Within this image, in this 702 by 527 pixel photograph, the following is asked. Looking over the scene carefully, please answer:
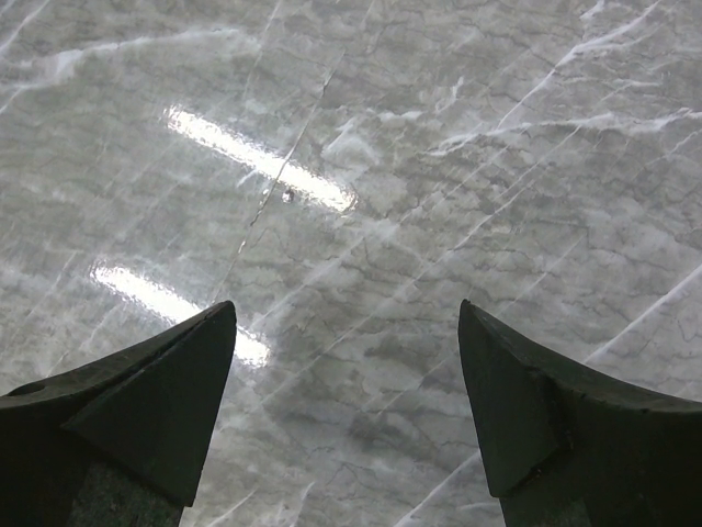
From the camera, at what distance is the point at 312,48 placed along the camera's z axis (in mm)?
193

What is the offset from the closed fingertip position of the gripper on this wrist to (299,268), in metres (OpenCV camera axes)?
(-0.021, -0.015, 0.041)

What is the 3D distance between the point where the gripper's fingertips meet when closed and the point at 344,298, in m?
0.040

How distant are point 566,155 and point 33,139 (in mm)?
241

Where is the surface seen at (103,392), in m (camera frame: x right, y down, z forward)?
(-0.045, 0.023, 0.076)

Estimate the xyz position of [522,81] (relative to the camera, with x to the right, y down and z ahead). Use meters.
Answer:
(0.072, -0.079, 0.189)

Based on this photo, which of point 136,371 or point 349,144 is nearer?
point 136,371

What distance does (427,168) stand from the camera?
189 millimetres

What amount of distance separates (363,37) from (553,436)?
0.586 ft

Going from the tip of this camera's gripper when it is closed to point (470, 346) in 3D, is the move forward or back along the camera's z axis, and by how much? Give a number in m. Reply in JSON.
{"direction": "back", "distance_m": 0.018}

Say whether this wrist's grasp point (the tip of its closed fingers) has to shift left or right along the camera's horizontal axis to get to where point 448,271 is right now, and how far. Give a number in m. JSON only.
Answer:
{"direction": "right", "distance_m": 0.044}

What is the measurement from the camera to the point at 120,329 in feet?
0.631

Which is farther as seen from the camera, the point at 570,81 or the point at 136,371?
the point at 570,81

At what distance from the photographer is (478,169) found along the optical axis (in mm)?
188

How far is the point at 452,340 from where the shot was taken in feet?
0.613

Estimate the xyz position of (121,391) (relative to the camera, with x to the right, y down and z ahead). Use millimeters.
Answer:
(-44, 24, 80)

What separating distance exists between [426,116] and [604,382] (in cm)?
14.1

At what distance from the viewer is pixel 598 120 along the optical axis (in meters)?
0.187

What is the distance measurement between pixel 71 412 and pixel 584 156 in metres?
0.199

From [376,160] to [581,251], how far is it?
3.84 inches

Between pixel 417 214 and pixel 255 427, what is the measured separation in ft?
0.385

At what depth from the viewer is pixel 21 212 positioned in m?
0.196

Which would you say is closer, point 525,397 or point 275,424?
point 525,397

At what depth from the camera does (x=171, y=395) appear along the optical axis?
100 millimetres

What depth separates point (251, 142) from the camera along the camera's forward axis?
193 mm
